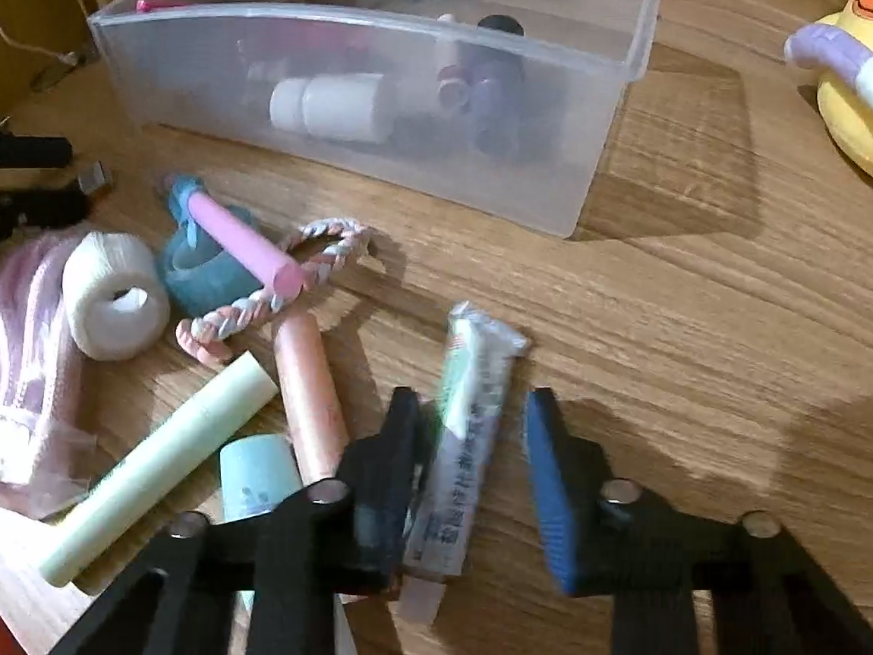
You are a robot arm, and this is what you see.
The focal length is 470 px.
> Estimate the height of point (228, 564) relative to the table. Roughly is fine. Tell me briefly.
Relative to the table, the height of point (228, 564) is 50 mm.
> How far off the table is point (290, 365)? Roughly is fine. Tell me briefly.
Relative to the table, the height of point (290, 365) is 23 mm.
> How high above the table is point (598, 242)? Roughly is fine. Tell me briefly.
Measured up from the table, point (598, 242) is at 0 mm.
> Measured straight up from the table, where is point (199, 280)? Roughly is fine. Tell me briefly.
Point (199, 280) is 22 mm above the table.
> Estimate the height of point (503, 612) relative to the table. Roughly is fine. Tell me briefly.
Measured up from the table, point (503, 612) is at 0 mm.
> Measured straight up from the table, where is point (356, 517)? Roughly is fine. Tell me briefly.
Measured up from the table, point (356, 517) is at 45 mm.
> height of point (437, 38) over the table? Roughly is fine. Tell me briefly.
Point (437, 38) is 70 mm above the table.
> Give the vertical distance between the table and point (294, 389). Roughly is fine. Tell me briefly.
Point (294, 389) is 23 mm above the table.
